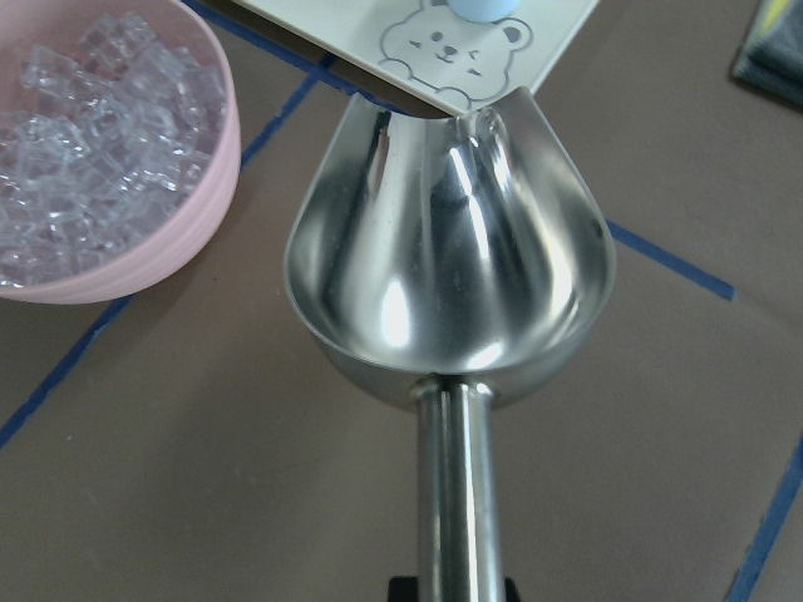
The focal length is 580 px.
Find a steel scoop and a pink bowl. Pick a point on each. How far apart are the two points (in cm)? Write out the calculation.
Steel scoop: at (449, 260), depth ≈ 20.7 cm
Pink bowl: at (52, 24), depth ≈ 36.0 cm
Difference across the image ≈ 28.3 cm
Depth difference = 36.0 - 20.7 = 15.3 cm
Straight-line distance = √(difference across the image² + depth difference²) = √(28.3² + 15.3²) = 32.2 cm
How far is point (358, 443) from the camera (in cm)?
34.2
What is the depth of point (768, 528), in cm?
31.8
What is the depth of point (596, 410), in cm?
34.3
